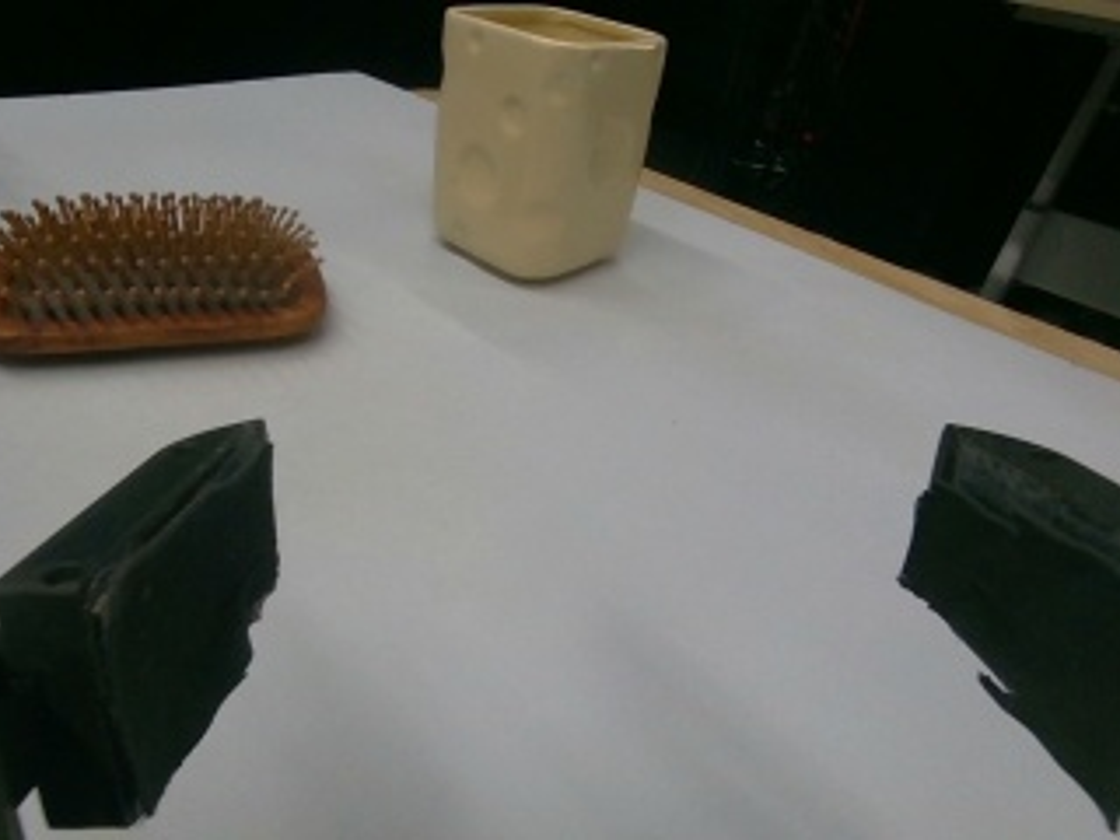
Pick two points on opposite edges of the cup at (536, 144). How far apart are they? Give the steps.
Physical size ≈ 10.0 cm
Edges: (435, 124), (641, 165)
Size in pixels = √((641 - 435)² + (165 - 124)²) = 210 px
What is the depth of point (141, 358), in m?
0.283
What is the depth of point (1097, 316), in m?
1.483
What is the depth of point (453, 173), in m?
0.367
